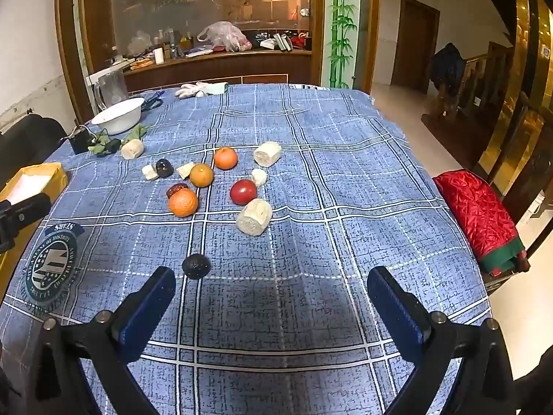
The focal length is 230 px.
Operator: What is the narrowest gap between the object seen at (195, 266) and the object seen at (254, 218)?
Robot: 48 millimetres
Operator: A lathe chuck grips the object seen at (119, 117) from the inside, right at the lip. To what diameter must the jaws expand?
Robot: 126 millimetres
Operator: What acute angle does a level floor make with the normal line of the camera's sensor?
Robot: 45°
